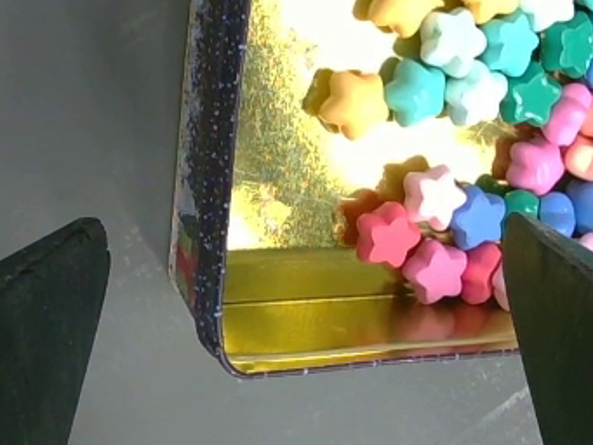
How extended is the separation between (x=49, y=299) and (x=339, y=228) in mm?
141

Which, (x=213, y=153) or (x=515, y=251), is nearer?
(x=515, y=251)

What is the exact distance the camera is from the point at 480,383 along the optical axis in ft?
0.993

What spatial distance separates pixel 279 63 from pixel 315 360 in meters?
0.094

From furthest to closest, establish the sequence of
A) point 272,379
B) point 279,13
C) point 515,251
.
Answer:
point 272,379, point 279,13, point 515,251

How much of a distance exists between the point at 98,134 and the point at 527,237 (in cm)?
13.4

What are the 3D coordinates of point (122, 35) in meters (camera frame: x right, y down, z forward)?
(-0.053, -0.057, 0.203)

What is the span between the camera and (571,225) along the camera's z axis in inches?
10.24

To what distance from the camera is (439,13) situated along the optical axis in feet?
0.722

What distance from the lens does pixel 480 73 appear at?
0.228 metres

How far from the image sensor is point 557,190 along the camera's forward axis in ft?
0.886

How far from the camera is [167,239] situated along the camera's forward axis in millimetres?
229

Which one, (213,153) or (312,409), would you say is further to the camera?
(312,409)

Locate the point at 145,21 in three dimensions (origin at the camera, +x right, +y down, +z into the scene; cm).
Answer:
(-4.7, -6.2, 20.4)

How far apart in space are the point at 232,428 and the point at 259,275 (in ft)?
0.207

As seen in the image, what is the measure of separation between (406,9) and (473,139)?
64 millimetres

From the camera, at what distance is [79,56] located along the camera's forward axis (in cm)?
20.0

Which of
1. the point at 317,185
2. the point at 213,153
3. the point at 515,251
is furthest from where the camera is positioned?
the point at 317,185

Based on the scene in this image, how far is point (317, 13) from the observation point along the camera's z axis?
0.218 metres

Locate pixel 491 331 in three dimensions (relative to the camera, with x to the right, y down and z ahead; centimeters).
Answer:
(6.7, 3.7, 23.8)

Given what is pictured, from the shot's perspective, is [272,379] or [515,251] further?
[272,379]

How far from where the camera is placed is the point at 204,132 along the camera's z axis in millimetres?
187

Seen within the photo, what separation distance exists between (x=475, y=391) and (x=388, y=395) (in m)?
0.044
